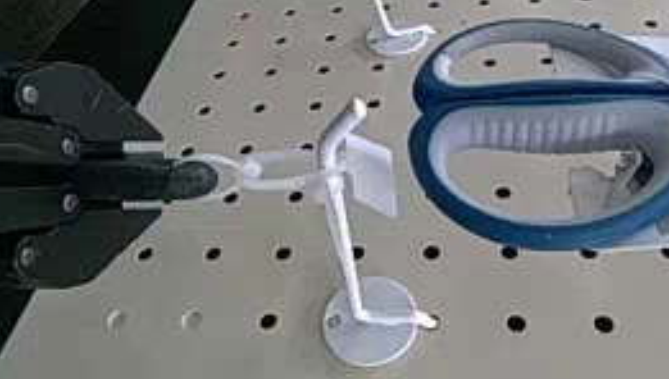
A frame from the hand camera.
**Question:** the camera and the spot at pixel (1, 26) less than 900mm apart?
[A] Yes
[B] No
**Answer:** A

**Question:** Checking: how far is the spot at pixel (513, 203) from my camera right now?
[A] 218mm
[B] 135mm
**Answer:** A

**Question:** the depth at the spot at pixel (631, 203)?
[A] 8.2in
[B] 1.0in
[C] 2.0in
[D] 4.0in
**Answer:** D

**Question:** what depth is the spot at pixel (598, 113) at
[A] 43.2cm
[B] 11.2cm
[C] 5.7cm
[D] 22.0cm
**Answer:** B

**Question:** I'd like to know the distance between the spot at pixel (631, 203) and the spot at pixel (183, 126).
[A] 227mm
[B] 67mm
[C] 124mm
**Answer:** A

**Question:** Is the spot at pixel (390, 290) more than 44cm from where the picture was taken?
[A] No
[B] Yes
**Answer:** A

